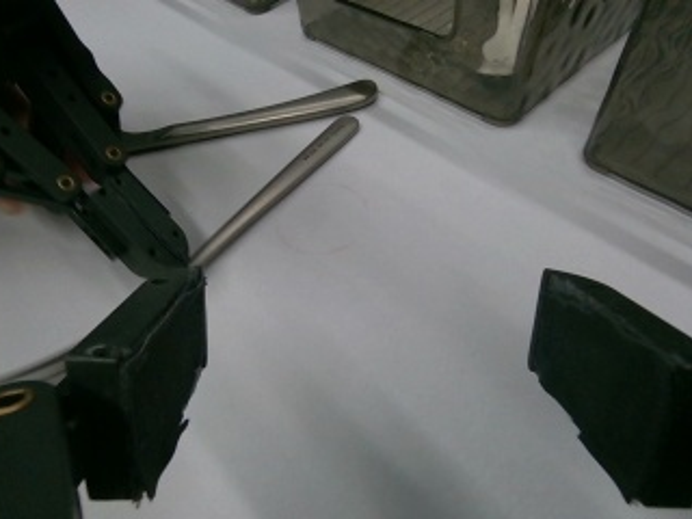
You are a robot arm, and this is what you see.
(1) camera to the spot at (182, 37) distance pls
Solution: around 0.302 meters
(2) what depth is the spot at (632, 420) at
Solution: around 0.072 meters
(3) Estimate how far from the lens the spot at (197, 161) is.
Solution: around 0.226 meters
(4) If you stretched a string from the spot at (632, 420) straight to the spot at (606, 481), how long would it be?
Solution: around 0.074 meters
(5) What's the distance to the spot at (606, 481) from the camera position?
Solution: around 0.130 meters
